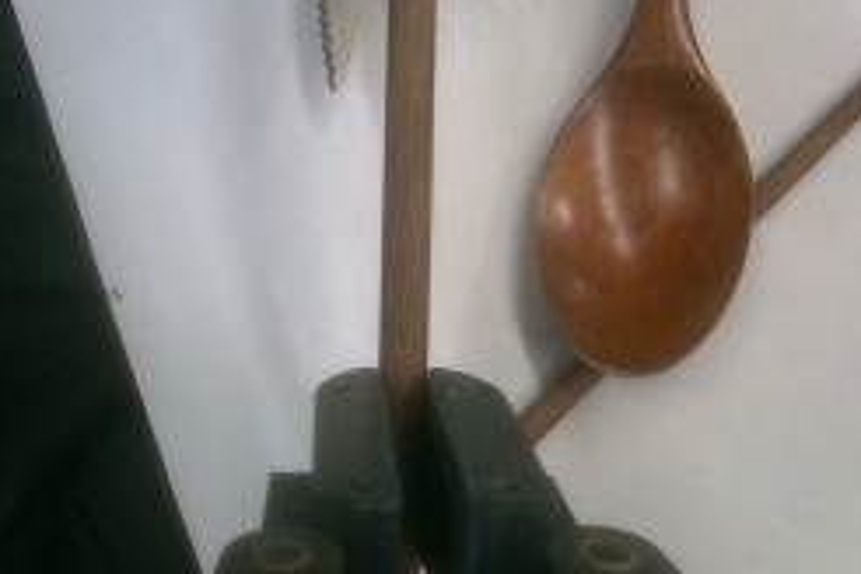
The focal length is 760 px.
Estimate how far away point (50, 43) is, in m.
0.168
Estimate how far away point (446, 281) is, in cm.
16.6
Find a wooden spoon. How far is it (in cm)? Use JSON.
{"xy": [649, 176], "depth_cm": 14.8}
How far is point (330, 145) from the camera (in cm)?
16.6
